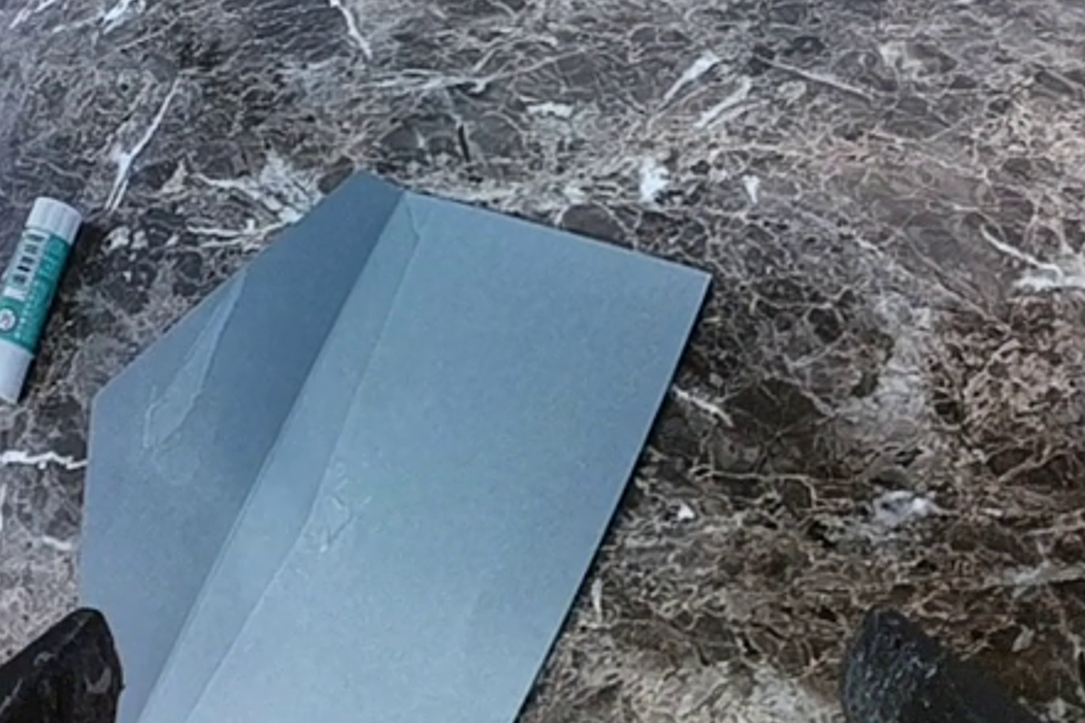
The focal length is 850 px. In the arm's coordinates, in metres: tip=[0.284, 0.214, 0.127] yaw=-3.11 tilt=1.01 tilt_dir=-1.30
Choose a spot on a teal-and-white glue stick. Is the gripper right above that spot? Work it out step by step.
Teal-and-white glue stick: at (11, 341)
Going straight down, the gripper lands at: (649, 668)
Gap right in the picture: about -0.247 m
Gap up in the picture: about 0.117 m
Picture right, in the arm's axes = (cos(yaw), sin(yaw)) = (cos(-3.11), sin(-3.11)) = (-1.000, -0.032)
Picture up, in the arm's axes = (-sin(yaw), cos(yaw)) = (0.032, -1.000)
Move = gap right * picture right + gap up * picture up = -0.247 * (-1.000, -0.032) + 0.117 * (0.032, -1.000) = (0.251, -0.109) m
Target = tip + move = (0.284, 0.214) + (0.251, -0.109) = (0.535, 0.105) m
Distance to move = sqrt(0.251^2 + (-0.109)^2) = 0.274 m
Lined up (within 0.02 m)? 0.274 >= 0.02, so no
